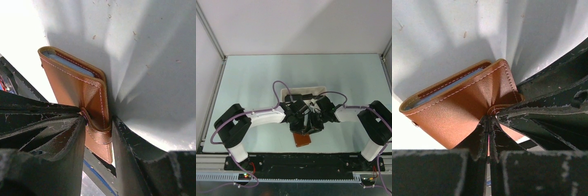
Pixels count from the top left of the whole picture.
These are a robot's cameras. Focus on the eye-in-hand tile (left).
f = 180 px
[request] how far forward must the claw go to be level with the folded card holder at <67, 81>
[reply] 1.7 centimetres
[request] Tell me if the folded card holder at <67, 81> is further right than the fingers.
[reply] No
